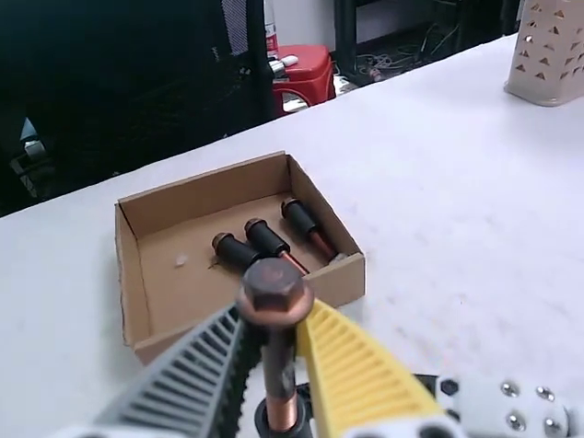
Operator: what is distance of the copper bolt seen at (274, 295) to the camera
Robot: 10.8 cm
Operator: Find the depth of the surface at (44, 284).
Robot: 28.4 cm
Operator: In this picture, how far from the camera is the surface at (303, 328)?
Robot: 11.0 cm
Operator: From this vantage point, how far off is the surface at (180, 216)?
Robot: 32.8 cm
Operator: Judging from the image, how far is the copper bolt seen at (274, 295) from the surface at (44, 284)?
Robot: 24.2 cm
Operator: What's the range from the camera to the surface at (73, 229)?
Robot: 32.1 cm
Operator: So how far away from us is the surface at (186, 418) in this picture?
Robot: 8.2 cm
